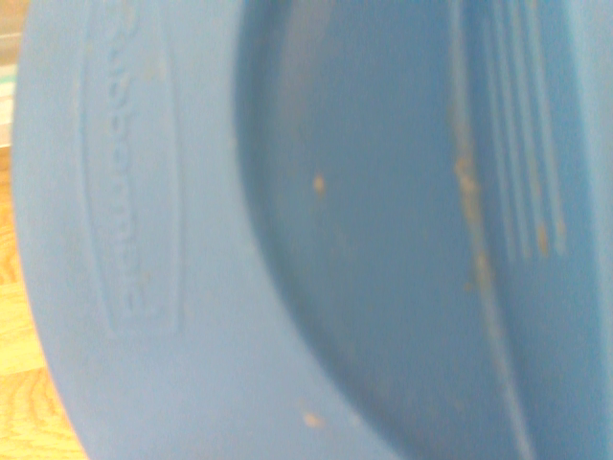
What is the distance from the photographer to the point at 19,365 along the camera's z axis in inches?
12.59

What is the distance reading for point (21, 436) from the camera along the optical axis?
12.17 inches

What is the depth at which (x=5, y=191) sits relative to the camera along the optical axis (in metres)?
0.350

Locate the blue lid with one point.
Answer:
(287, 231)

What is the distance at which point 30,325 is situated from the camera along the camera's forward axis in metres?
0.327

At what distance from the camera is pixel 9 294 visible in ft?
1.085
